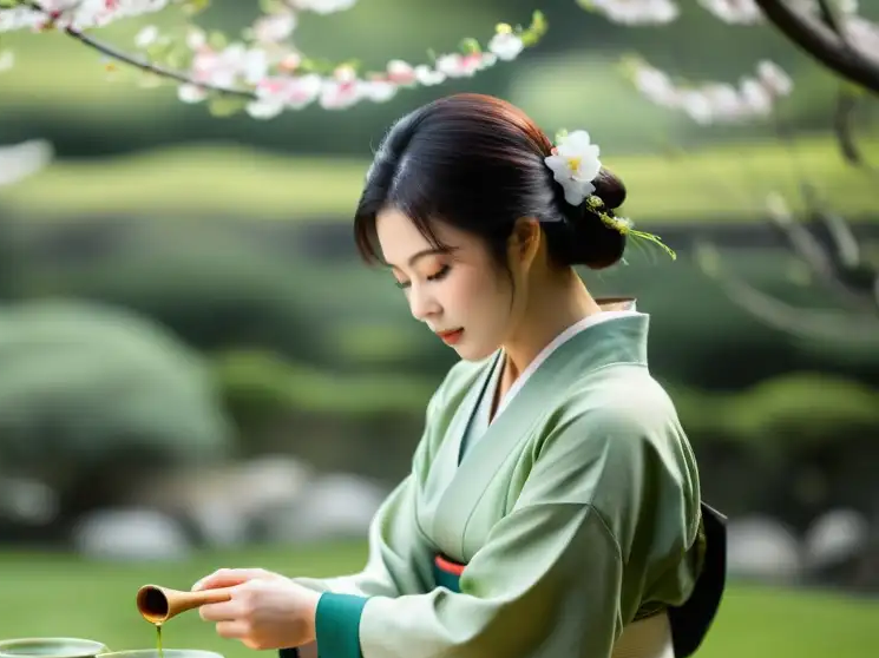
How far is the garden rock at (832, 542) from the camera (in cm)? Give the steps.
Edge pixels: (804, 537), (867, 537)
Actual span ≈ 26.6 cm
Span in pixels = 867 - 804 = 63 px
Focal length ≈ 3180 px
Distance = focal length × actual span / span in pixels = 3180 × 26.6 / 63 = 1342.7 cm
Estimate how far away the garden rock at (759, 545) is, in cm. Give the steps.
Edge pixels: (726, 549), (799, 549)
Actual span ≈ 31.2 cm
Span in pixels = 799 - 726 = 73 px
Distance = focal length × actual span / span in pixels = 3180 × 31.2 / 73 = 1359.1 cm
